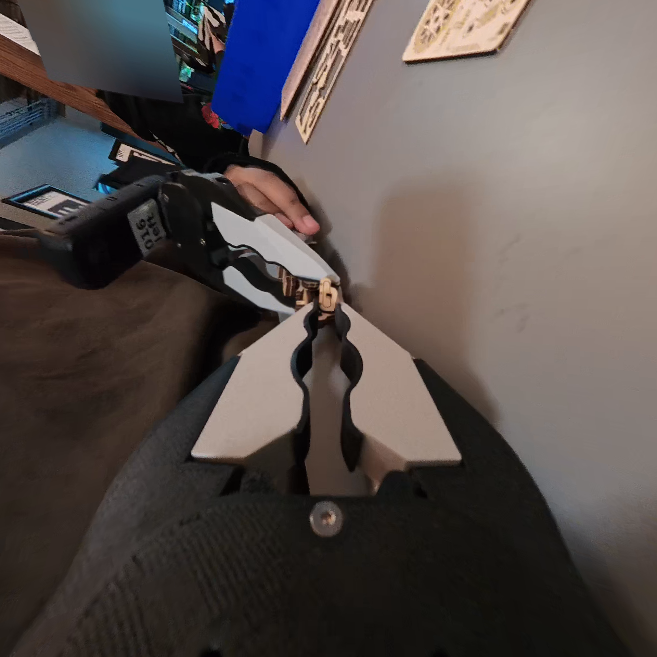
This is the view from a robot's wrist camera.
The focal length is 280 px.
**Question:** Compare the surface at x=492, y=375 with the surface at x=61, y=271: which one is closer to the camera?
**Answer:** Should be the surface at x=492, y=375.

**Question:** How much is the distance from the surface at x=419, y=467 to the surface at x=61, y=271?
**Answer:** It's about 229 mm.

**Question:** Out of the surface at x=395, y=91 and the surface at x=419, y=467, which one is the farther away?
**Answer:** The surface at x=395, y=91, I'd say.

